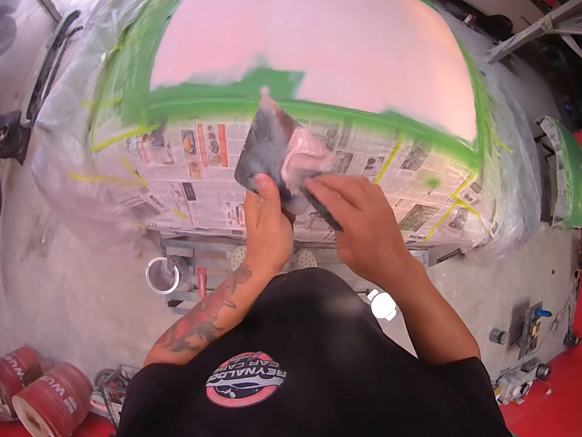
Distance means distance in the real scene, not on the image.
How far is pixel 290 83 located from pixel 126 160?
25.85 inches

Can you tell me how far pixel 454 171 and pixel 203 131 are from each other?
37.40 inches

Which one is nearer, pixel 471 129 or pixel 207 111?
pixel 207 111

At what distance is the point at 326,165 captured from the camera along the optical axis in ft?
1.113

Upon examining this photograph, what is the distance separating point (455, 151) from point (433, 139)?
0.485 feet

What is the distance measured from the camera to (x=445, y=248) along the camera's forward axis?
1.511 m

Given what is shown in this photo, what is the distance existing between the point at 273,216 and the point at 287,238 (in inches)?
1.22

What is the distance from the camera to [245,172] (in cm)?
26.4

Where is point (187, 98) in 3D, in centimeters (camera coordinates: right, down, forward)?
(-33.1, -37.4, 73.0)

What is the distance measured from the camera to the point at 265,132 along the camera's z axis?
0.267m

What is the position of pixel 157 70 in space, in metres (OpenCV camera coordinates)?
(-0.476, -0.517, 0.738)

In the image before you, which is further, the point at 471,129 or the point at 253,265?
the point at 471,129

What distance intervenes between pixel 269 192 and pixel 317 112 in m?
0.591

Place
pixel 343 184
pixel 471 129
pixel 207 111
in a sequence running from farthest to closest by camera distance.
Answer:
pixel 471 129 > pixel 207 111 > pixel 343 184

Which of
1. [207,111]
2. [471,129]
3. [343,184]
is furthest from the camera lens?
[471,129]

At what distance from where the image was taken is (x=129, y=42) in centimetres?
82.6

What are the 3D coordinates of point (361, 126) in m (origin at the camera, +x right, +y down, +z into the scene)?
(0.223, -0.296, 0.796)

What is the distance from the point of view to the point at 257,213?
0.914 feet

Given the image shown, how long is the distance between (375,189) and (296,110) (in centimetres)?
56.4

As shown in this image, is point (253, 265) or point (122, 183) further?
point (122, 183)

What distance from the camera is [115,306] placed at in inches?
78.06

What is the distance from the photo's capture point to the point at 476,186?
995 millimetres

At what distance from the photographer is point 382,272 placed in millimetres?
265
